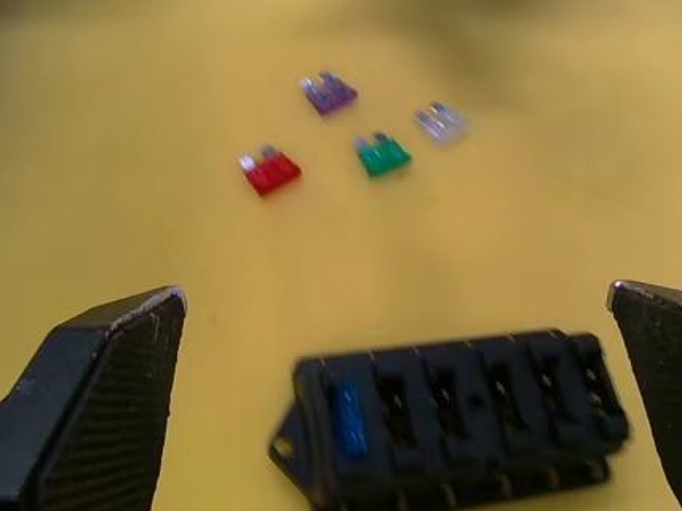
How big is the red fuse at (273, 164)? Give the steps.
True size ≈ 1.7 cm
Opposite edges: (248, 179), (287, 157)
Apparent size = √((287 - 248)² + (179 - 157)²) = 45 px
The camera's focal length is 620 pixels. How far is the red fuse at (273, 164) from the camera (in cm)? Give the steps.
Distance from the camera = focal length × true size / apparent size = 620 × 1.7 / 45 = 23.4 cm
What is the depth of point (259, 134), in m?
0.24
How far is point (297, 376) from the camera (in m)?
0.19
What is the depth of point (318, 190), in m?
0.24
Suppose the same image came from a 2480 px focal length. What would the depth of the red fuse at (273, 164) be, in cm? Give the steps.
Distance from the camera = focal length × true size / apparent size = 2480 × 1.7 / 45 = 93.7 cm
